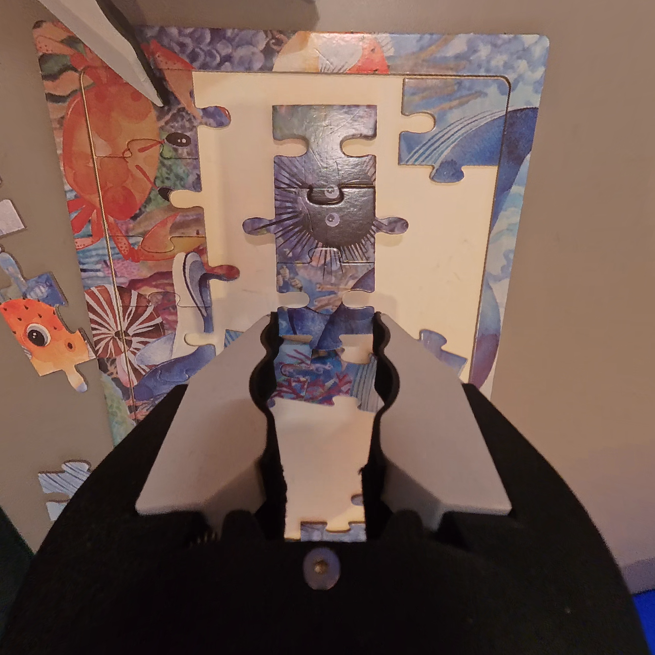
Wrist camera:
closest between the half-filled jigsaw tray at (501, 244) and the spot at (438, 527): The spot at (438, 527)
the spot at (622, 107) depth estimate: 15 cm
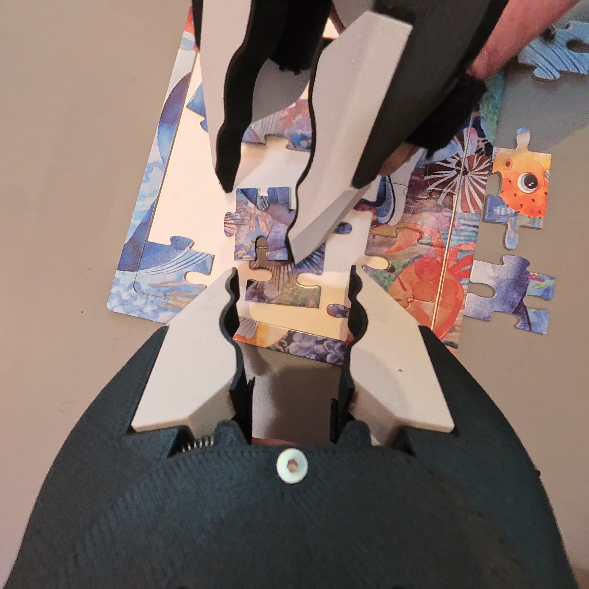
closest between the puzzle tray at (204, 204) and the spot at (167, 477): The spot at (167, 477)
the beige table at (63, 159) depth estimate: 17 cm
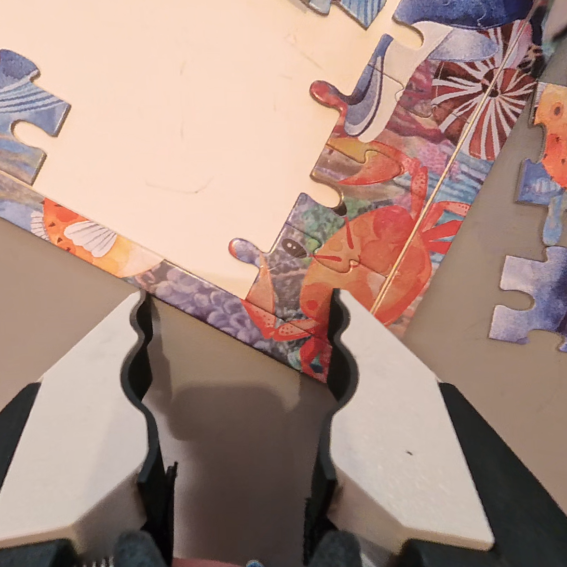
the spot at (47, 406) depth estimate: 8 cm
